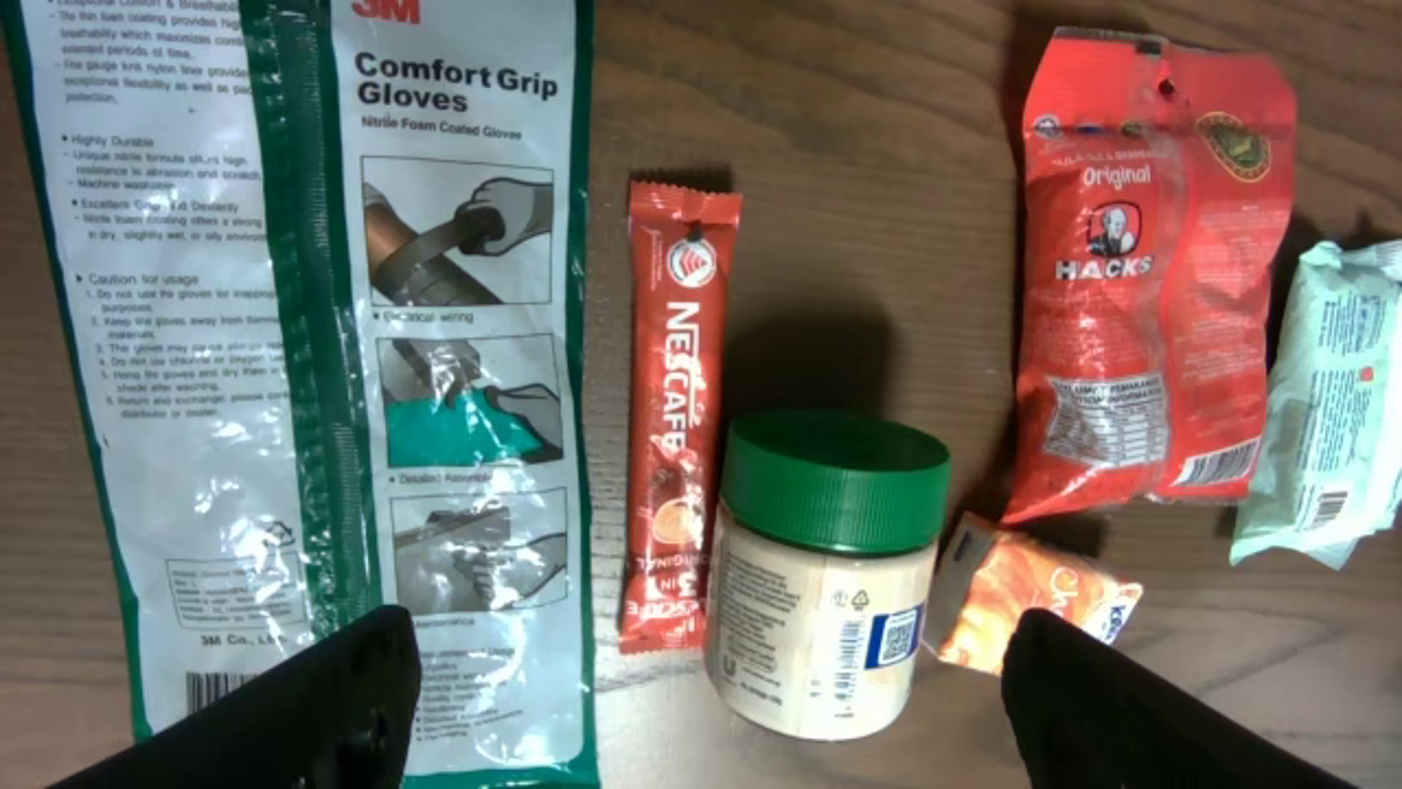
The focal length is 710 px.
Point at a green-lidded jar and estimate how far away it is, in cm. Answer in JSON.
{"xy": [835, 483], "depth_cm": 18.3}
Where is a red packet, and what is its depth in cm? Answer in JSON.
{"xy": [684, 220], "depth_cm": 21.0}
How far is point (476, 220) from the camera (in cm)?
19.4
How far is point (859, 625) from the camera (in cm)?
19.0
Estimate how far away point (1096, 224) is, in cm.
21.5
